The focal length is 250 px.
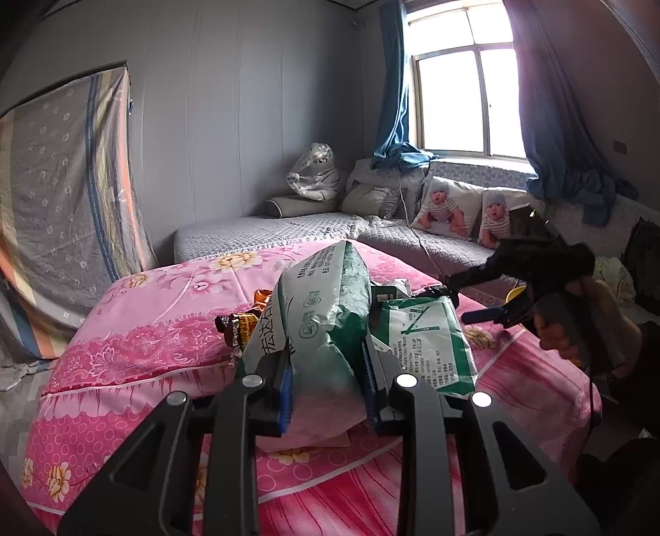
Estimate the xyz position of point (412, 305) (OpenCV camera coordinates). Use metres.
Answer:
(0.096, 0.044, 0.286)

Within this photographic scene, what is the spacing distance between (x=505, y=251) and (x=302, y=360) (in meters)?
0.209

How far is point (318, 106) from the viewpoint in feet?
6.858

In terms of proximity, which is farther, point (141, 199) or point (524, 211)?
point (141, 199)

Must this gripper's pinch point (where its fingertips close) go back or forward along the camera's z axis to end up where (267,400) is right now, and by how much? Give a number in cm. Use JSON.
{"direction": "back", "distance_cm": 5.7}

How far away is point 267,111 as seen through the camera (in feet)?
6.044

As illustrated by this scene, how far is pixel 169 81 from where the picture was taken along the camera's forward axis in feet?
4.091

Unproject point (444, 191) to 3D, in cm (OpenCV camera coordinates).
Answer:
(70.5, -47.1, 141.7)

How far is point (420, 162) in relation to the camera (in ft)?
5.862

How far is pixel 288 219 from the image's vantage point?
6.046ft

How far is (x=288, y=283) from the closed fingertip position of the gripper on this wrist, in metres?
0.038

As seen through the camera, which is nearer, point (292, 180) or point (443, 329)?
point (443, 329)

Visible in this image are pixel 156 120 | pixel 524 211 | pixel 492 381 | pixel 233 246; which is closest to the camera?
pixel 492 381

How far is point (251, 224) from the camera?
1.671 meters

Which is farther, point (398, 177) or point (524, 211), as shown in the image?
point (398, 177)

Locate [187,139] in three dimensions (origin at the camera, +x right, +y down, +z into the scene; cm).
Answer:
(-109.5, -97.5, 153.2)

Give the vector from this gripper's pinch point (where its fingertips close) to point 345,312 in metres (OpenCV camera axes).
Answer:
(0.007, -0.014, -0.012)

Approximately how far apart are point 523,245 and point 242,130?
2.132m

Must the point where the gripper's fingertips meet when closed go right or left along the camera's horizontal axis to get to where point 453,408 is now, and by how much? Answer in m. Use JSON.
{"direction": "right", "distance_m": 0.043}

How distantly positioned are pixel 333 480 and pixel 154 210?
2.022 m

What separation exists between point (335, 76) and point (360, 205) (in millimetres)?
1508

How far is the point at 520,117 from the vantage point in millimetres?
1018

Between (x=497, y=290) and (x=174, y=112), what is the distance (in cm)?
227.9

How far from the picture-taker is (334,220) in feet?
5.857

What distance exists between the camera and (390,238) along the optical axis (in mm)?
1273

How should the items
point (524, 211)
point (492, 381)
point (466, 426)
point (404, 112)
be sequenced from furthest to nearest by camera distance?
point (404, 112)
point (524, 211)
point (492, 381)
point (466, 426)

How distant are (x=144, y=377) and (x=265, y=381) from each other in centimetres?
26.7
